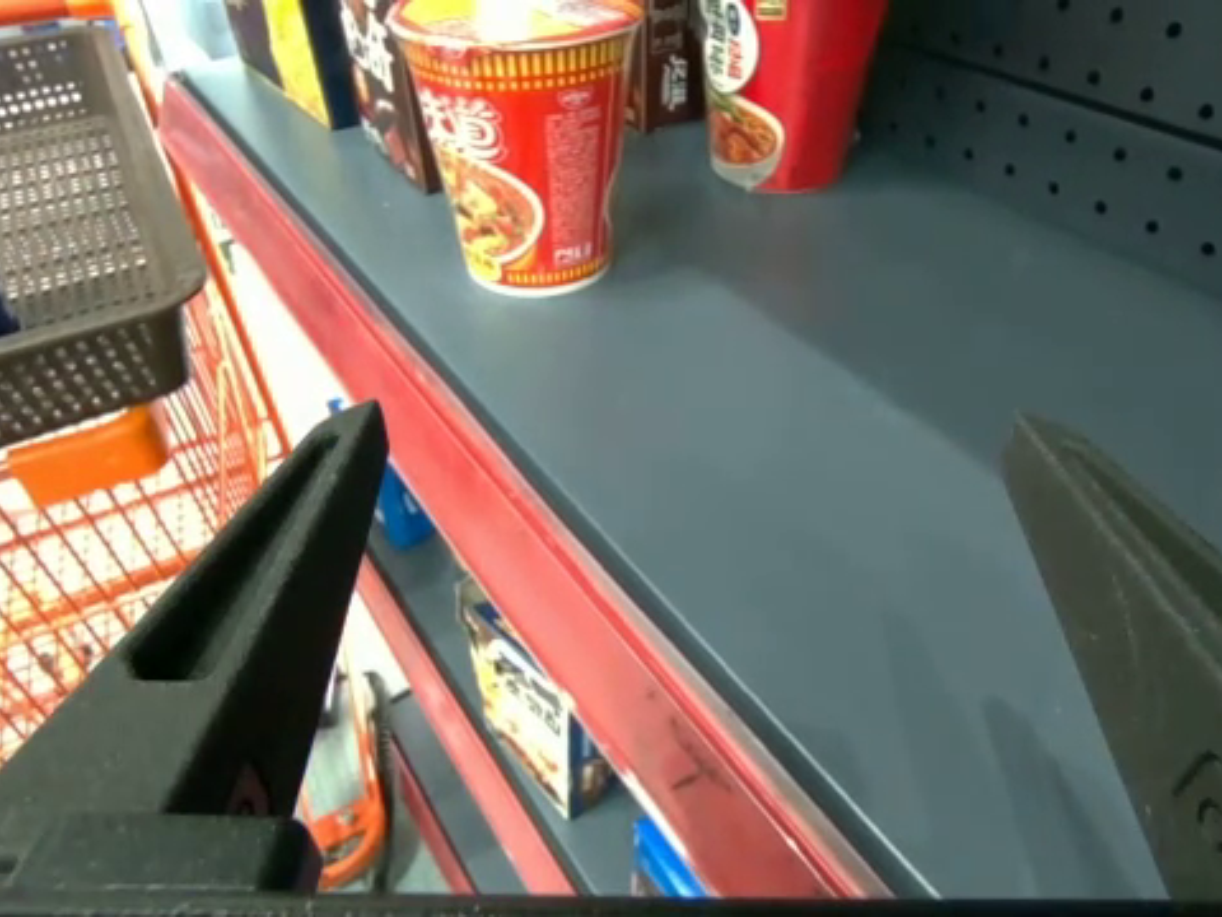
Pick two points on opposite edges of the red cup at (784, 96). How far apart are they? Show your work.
True size: about 7.6 cm
Edges: (709, 96), (859, 96)
Size in pixels = 859 - 709 = 150 px
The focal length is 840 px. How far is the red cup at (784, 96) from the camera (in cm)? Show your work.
Distance from the camera = focal length * true size / size in pixels = 840 * 7.6 / 150 = 42.6 cm
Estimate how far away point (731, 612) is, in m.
0.259
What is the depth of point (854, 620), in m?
0.258
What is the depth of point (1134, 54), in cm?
36.6
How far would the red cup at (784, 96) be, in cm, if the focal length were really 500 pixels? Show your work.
Distance from the camera = focal length * true size / size in pixels = 500 * 7.6 / 150 = 25.3 cm
